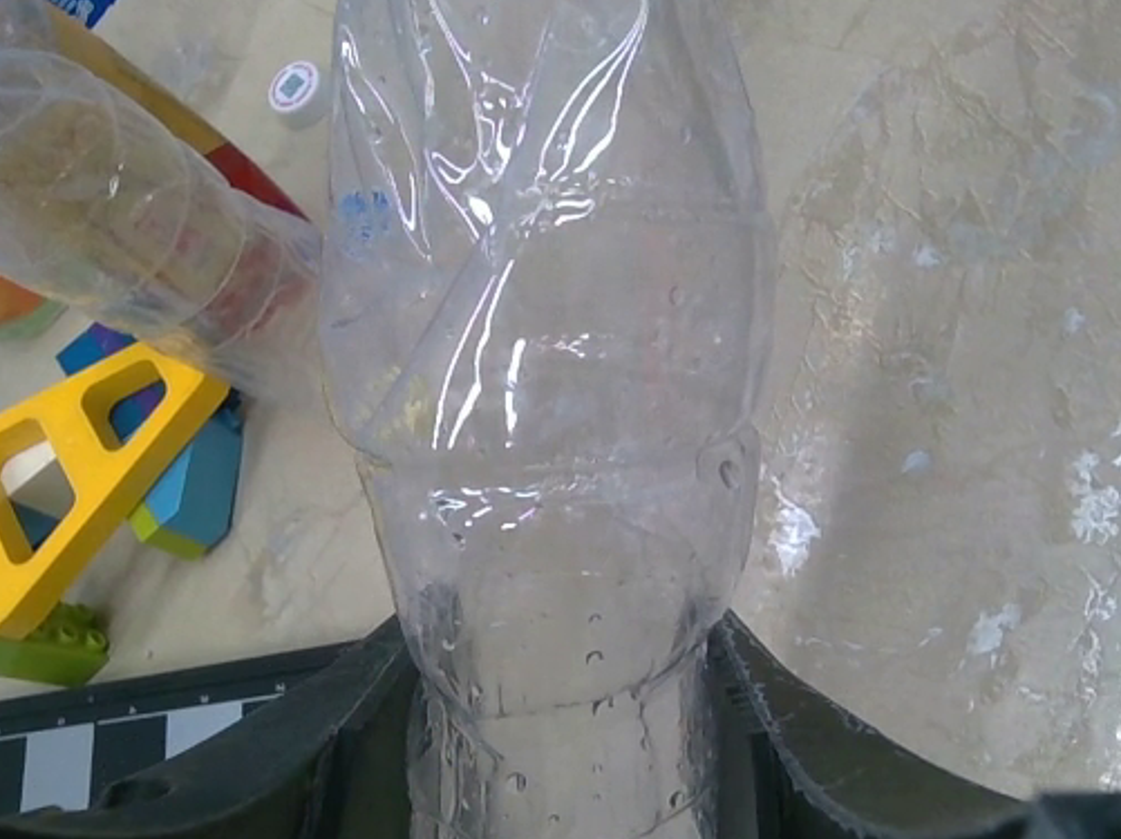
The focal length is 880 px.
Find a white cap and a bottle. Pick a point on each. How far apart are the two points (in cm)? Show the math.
White cap: pixel (296, 92), depth ≈ 42.0 cm
Bottle: pixel (52, 177), depth ≈ 22.9 cm
Offset across the image ≈ 10.6 cm
Depth offset = 42.0 - 22.9 = 19.1 cm
Straight-line distance = sqrt(offset across the image^2 + depth offset^2) = sqrt(10.6^2 + 19.1^2) = 21.8 cm
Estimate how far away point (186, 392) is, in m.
0.34
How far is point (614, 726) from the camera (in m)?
0.09
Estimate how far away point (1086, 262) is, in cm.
29.3
